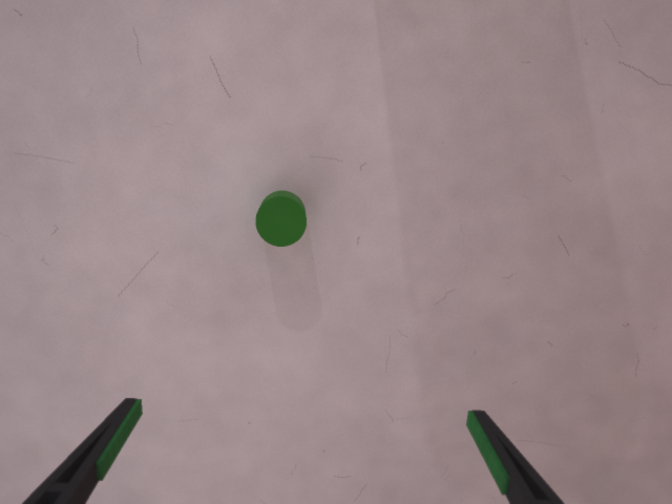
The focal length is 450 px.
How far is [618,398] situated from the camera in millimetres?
228

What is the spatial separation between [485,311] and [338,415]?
0.08 meters

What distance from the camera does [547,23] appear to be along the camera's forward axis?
0.18m

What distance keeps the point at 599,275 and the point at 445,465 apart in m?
0.12

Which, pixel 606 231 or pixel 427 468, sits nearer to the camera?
pixel 606 231

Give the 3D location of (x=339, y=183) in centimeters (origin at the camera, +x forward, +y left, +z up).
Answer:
(19.0, -0.1, 2.9)

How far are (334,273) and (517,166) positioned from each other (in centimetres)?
8.9

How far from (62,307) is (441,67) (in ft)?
0.62

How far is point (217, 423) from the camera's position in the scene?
214mm

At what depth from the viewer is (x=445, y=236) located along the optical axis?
200 mm

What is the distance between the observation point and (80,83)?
0.17 meters

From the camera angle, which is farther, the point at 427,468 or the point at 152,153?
the point at 427,468

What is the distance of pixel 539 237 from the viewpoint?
204 mm

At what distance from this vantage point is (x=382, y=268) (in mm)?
201

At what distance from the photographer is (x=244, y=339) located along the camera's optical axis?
20.4 cm

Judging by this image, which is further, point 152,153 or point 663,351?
point 663,351

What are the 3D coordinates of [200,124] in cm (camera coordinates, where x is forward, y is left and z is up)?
(17.9, 5.5, 5.1)
